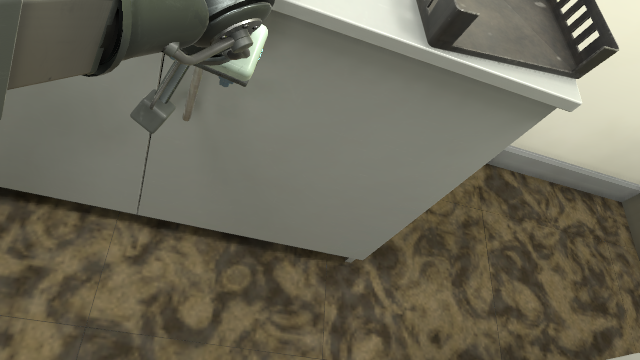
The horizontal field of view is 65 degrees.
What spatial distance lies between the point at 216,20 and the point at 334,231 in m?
0.794

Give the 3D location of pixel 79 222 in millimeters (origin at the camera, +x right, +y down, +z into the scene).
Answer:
(-516, 91, 1068)

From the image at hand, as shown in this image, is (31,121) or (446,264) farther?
(446,264)

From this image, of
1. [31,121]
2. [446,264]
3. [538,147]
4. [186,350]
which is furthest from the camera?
[538,147]

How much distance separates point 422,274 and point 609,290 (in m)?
0.683

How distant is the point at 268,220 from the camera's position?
1.040m

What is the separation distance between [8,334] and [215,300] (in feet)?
1.277

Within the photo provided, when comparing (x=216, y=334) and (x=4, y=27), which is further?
(x=216, y=334)

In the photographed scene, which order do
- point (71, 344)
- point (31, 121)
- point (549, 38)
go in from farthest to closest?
1. point (71, 344)
2. point (31, 121)
3. point (549, 38)

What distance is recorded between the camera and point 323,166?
0.852 m

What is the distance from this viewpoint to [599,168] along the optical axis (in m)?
1.650

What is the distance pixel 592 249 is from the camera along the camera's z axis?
64.01 inches

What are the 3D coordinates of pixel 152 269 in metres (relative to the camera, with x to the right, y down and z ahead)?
(-0.363, 0.194, 1.078)

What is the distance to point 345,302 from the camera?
1210 millimetres

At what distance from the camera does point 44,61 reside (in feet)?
0.774

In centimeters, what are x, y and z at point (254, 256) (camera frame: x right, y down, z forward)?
(-15.5, 18.1, 117.9)

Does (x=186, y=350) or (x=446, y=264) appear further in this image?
(x=446, y=264)

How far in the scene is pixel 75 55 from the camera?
248 millimetres

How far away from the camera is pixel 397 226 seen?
3.391 feet

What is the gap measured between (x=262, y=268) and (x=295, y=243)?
0.109 metres

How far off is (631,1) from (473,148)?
638 mm

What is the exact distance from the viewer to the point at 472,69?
24.51 inches

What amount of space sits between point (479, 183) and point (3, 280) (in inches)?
50.72
